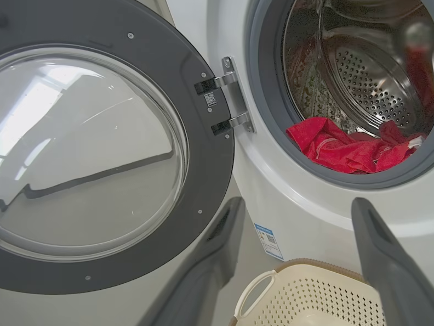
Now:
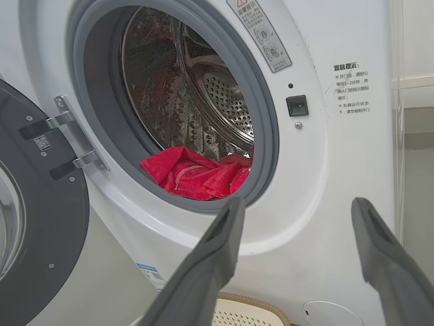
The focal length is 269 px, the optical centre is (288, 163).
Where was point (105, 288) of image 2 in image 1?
hidden
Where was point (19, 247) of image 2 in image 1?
[181, 189]
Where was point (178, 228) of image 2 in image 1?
[307, 197]
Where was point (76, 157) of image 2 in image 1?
[231, 117]
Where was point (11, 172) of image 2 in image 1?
[184, 121]
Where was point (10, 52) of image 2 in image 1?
[192, 12]
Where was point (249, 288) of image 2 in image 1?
hidden
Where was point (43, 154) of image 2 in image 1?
[209, 110]
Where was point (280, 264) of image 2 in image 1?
[424, 252]
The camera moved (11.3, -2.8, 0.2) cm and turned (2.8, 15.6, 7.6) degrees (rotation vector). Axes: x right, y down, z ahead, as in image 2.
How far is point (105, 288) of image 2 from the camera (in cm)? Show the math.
In image 1: hidden, so can't triangulate
Depth ≈ 73.3 cm
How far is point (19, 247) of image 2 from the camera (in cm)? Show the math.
In image 1: (181, 189)
Lens distortion: too large to triangulate
Depth ≈ 37.6 cm
